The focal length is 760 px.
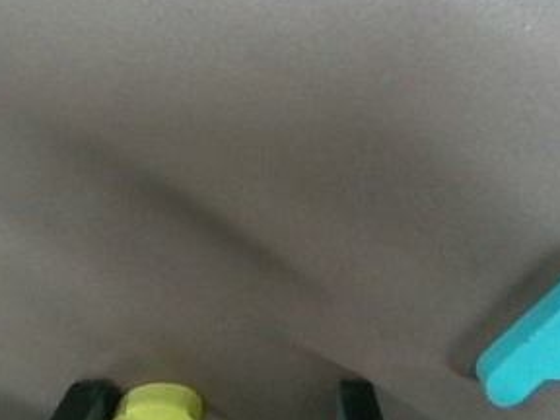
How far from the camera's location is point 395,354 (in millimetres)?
156

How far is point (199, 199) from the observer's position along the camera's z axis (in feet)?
0.48

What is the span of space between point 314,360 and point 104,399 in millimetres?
43

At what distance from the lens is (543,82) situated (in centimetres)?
13.8

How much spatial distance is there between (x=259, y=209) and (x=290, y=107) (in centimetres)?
2.1

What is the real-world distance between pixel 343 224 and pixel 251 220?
1.8 cm

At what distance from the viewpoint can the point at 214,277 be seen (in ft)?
0.50

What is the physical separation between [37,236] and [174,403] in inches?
1.70

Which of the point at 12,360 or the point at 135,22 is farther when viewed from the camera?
the point at 12,360

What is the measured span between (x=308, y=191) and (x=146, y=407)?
0.179 ft

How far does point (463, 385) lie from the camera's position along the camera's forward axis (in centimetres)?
15.8

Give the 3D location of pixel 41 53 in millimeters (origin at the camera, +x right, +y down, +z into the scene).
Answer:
(-45, -29, 138)

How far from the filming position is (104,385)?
0.16 meters

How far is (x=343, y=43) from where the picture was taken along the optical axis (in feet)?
0.45

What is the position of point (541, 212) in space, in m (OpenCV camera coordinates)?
(0.050, 0.000, 0.146)

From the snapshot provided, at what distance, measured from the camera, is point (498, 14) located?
0.13 meters

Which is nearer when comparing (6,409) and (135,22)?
(135,22)

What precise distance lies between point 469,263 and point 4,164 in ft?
0.30

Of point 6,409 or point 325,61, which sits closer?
point 325,61

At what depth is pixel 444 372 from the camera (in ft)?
0.52

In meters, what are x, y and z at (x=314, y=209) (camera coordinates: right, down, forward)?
(0.006, 0.000, 0.147)
